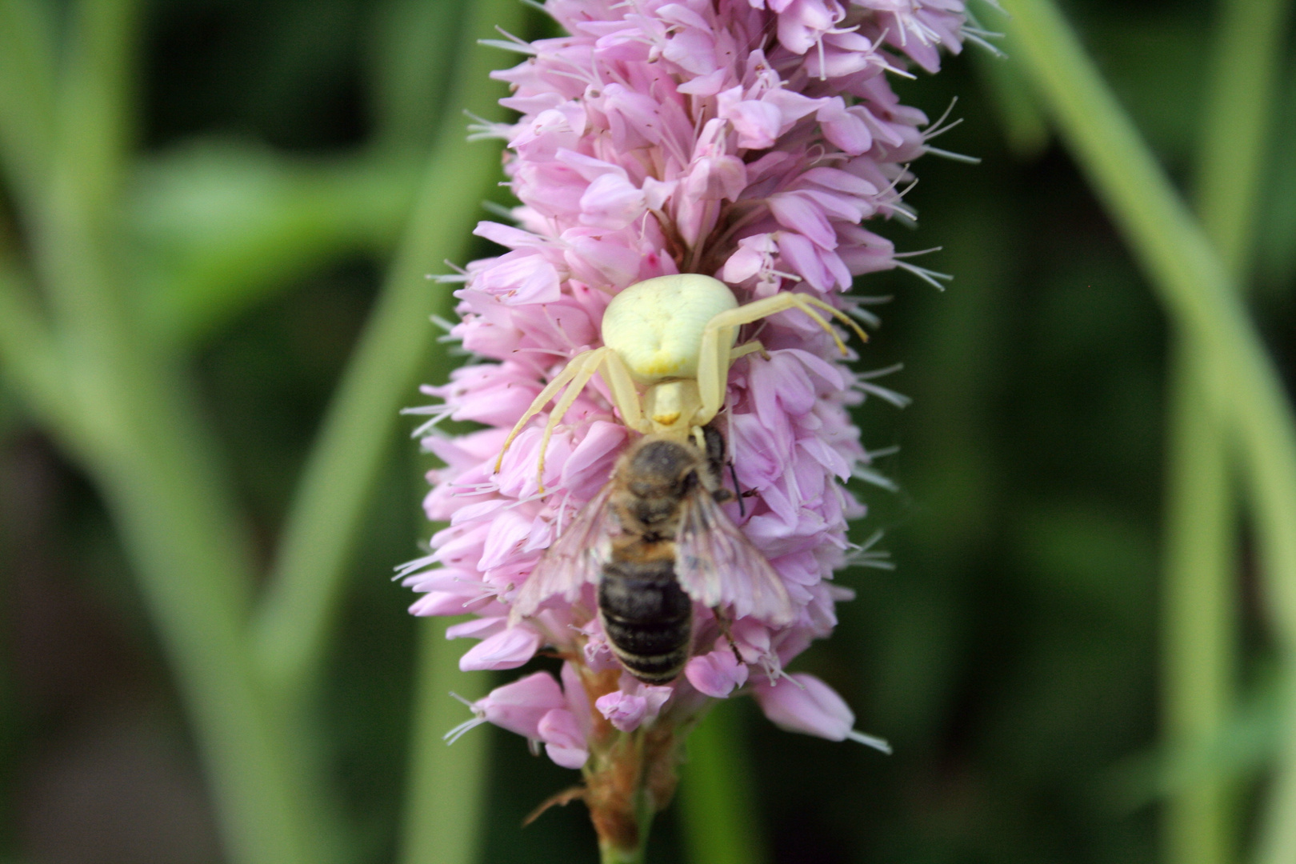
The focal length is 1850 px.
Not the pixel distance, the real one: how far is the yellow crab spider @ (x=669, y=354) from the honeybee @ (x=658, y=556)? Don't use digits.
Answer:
one centimetre
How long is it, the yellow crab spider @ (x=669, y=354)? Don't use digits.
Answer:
two centimetres
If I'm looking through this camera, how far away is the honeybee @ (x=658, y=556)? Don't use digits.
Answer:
ten centimetres
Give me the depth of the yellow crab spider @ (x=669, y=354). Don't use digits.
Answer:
ten centimetres
